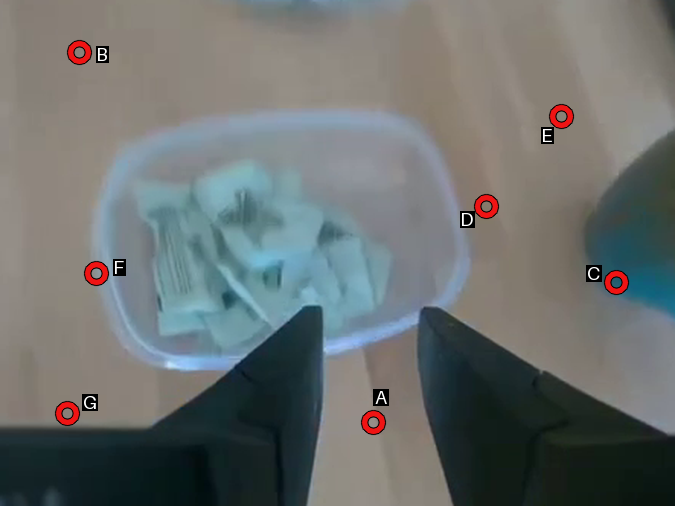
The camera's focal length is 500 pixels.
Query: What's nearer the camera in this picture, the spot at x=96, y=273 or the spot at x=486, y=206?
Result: The spot at x=96, y=273.
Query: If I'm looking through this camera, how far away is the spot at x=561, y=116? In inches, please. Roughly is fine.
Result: About 12 in.
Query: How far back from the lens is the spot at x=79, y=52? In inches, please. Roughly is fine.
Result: About 9 in.
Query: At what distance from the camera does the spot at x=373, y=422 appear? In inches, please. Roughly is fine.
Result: About 9 in.
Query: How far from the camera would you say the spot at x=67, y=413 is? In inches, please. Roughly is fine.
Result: About 8 in.
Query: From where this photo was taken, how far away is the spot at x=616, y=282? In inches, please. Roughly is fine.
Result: About 11 in.
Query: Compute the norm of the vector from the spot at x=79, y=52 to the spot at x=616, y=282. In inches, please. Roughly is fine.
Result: About 12 in.
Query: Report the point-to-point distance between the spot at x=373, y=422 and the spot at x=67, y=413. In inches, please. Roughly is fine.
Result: About 5 in.
